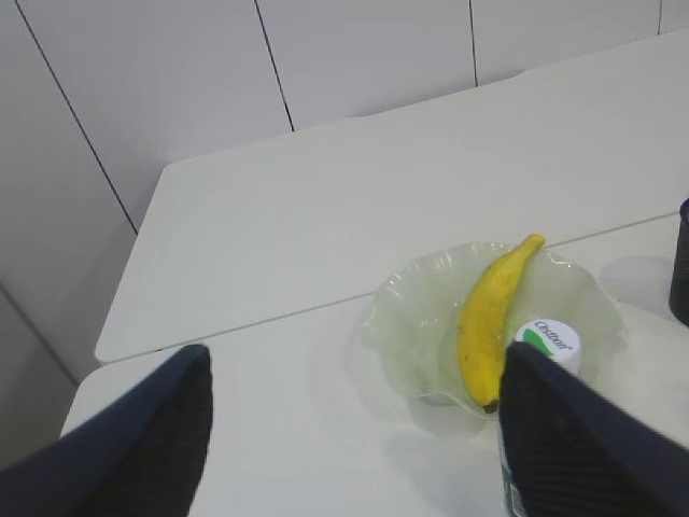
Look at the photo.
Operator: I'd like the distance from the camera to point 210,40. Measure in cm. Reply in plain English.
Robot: In this image, the depth of point 210,40 is roughly 96.8 cm.
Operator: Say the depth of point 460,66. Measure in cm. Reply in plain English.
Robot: The range from the camera to point 460,66 is 106.5 cm.
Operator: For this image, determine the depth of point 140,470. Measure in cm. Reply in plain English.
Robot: From the lens, point 140,470 is about 8.5 cm away.
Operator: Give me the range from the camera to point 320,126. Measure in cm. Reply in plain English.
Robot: The scene depth at point 320,126 is 108.7 cm.
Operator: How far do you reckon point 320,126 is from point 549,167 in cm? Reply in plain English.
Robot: The distance of point 320,126 from point 549,167 is about 49.0 cm.
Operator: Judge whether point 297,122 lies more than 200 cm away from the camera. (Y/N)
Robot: N
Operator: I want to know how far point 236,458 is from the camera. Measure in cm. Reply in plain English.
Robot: The distance between the camera and point 236,458 comes out to 46.9 cm.
